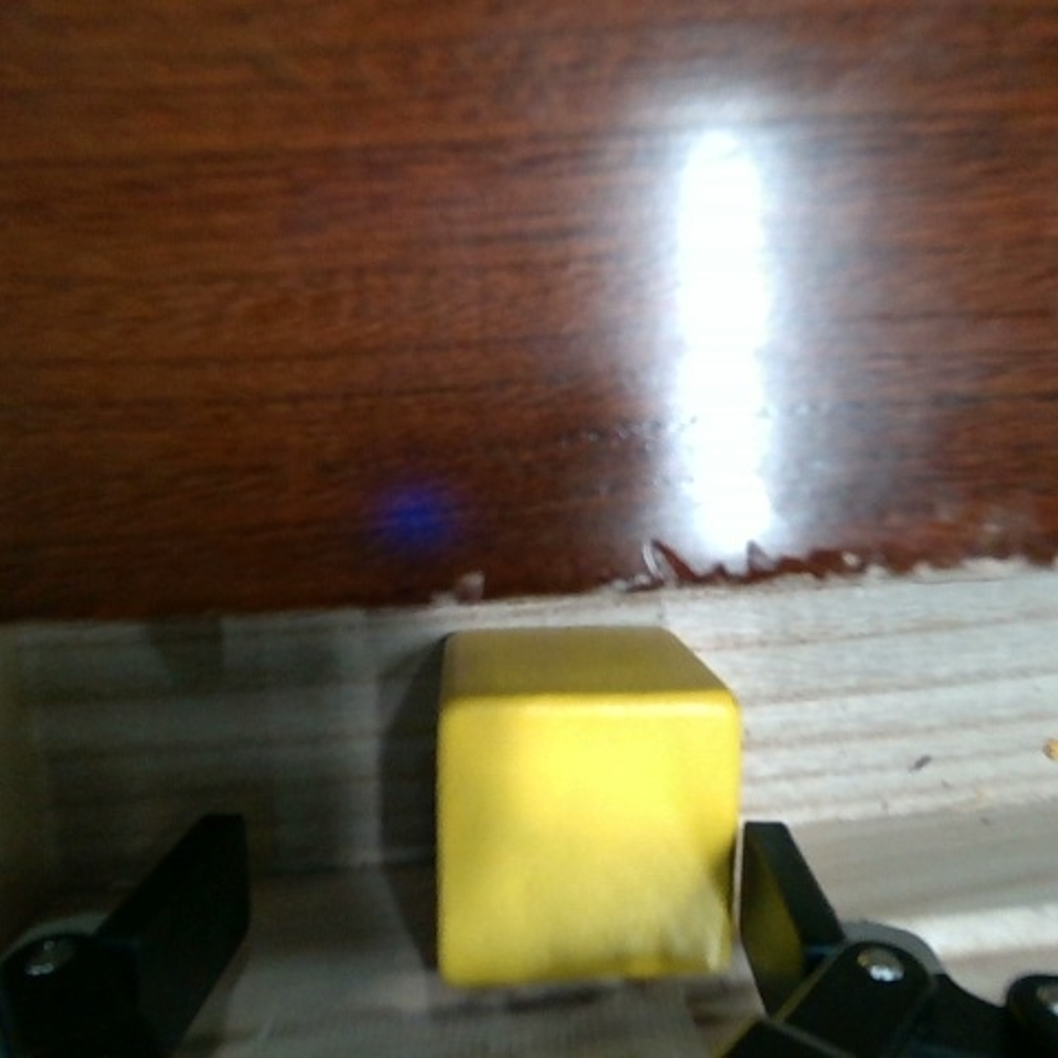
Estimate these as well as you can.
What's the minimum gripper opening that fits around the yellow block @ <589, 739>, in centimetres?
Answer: About 4.9 centimetres
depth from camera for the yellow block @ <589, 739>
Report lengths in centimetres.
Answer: About 13.8 centimetres
